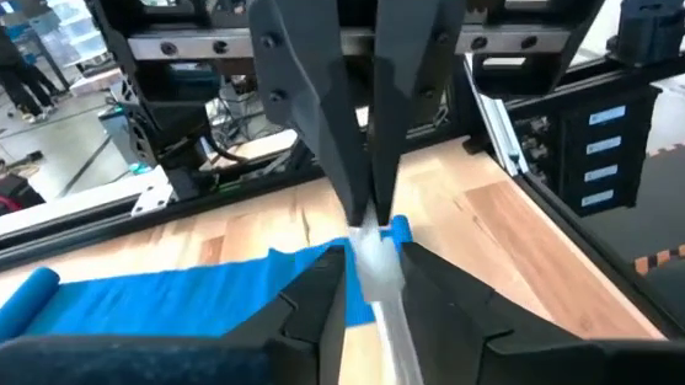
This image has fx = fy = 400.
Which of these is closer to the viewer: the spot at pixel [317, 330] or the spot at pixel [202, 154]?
spot at pixel [317, 330]
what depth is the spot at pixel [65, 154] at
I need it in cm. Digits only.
346.1
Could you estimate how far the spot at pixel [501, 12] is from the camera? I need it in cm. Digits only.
15.4
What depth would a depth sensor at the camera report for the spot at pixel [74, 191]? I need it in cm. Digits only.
275.9
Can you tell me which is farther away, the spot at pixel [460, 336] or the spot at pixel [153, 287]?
spot at pixel [153, 287]
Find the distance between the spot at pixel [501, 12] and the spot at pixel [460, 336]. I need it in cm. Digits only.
13.5
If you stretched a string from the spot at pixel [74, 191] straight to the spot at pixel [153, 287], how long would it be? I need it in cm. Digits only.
289.6
